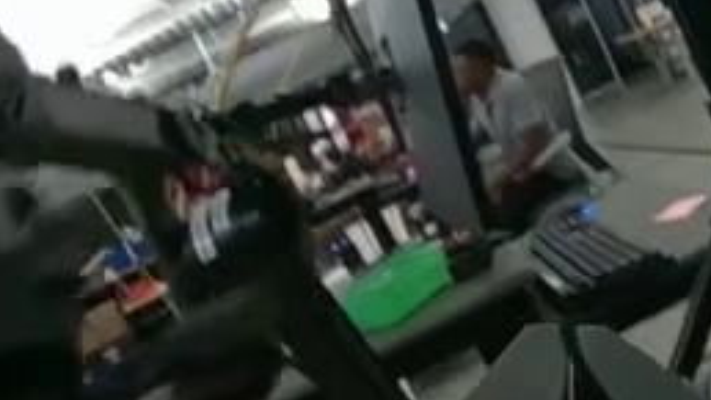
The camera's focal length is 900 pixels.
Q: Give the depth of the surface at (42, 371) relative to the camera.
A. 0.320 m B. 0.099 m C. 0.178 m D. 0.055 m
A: A
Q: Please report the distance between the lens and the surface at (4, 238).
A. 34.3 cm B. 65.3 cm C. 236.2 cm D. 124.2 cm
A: A
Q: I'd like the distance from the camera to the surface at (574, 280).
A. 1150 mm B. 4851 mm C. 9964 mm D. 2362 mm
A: A
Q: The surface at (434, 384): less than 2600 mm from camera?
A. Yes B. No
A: A
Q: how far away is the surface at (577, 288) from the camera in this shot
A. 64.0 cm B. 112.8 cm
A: B
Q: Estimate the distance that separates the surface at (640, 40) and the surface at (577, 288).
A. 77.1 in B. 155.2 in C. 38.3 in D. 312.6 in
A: B
